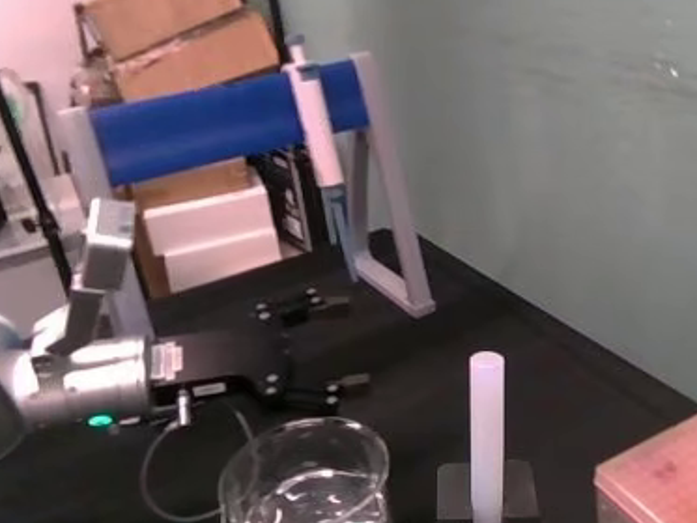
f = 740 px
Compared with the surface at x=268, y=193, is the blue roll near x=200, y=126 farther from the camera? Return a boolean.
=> false
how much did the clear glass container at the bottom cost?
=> i can't tell its price from the photo.
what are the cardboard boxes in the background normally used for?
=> they're normally used for storing or shipping things.
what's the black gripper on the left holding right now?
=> nothing, its jaws are open and empty
